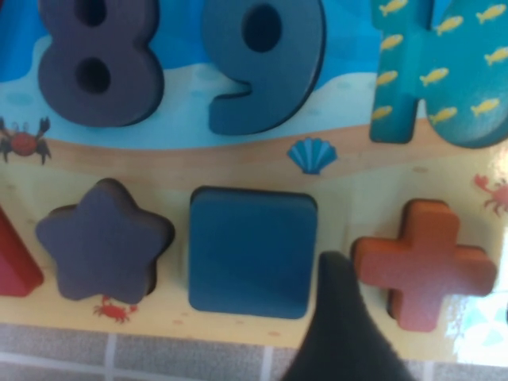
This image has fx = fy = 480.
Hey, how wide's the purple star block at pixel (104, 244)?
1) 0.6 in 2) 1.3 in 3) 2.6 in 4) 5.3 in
2

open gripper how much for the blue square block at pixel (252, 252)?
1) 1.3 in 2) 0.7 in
1

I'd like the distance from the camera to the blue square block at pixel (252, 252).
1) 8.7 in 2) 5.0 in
2

